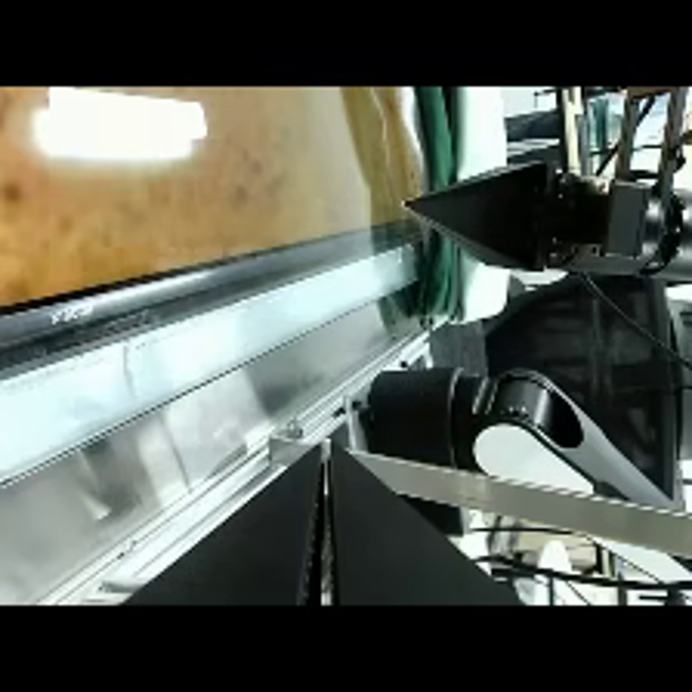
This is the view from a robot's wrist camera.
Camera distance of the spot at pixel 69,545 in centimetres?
~33.4 centimetres.
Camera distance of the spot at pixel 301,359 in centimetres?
~55.6 centimetres.
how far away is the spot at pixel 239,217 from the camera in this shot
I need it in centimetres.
~51.3 centimetres.
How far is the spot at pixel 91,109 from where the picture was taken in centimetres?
~37.9 centimetres.
